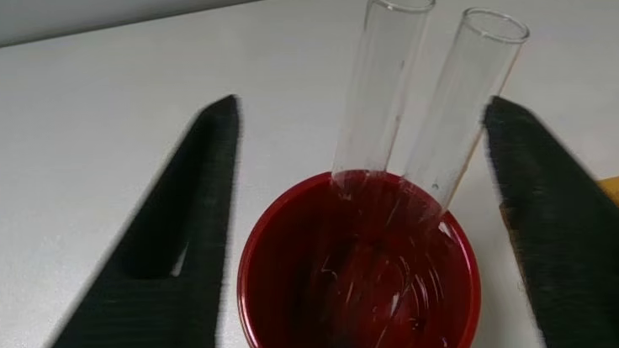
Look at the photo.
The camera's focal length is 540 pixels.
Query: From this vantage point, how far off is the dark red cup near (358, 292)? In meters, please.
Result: 0.241 m
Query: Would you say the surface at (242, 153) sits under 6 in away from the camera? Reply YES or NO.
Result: NO
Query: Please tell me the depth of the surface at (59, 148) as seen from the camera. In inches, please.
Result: 12.3 in
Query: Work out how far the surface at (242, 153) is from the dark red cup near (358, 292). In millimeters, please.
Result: 106 mm
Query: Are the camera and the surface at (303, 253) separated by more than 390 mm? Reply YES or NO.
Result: NO
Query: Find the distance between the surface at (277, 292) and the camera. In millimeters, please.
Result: 226 mm
